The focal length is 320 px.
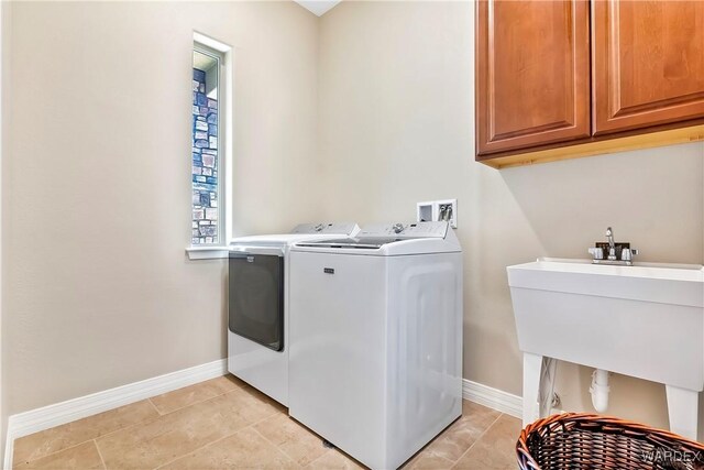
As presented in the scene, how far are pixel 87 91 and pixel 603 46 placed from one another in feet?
7.69

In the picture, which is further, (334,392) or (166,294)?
(166,294)

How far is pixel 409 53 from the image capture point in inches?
83.5

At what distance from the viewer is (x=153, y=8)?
1.90 meters

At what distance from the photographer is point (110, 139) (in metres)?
1.76

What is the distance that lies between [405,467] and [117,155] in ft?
6.85

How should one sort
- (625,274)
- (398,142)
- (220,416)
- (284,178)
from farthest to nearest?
(284,178), (398,142), (220,416), (625,274)

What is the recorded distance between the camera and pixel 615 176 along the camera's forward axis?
4.61 ft

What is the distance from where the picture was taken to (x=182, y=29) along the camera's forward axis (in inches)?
79.4

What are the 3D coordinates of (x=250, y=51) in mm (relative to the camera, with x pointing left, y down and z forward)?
(740, -1336, 2359)

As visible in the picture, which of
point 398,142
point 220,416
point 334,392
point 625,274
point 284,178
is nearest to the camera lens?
point 625,274

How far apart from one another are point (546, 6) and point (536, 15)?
0.04 meters

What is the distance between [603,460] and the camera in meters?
0.94

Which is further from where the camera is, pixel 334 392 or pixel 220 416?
pixel 220 416

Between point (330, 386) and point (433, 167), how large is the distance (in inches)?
53.5

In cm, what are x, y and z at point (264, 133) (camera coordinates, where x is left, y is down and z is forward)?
(66, -76, 245)

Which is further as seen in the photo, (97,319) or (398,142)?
(398,142)

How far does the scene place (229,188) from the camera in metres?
2.25

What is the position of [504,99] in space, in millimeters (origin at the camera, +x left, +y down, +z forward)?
(-670, -595, 1426)

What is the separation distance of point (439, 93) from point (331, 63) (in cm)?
116

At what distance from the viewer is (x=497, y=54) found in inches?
56.5

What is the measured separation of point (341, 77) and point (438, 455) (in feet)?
8.41

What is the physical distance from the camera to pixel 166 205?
77.0 inches
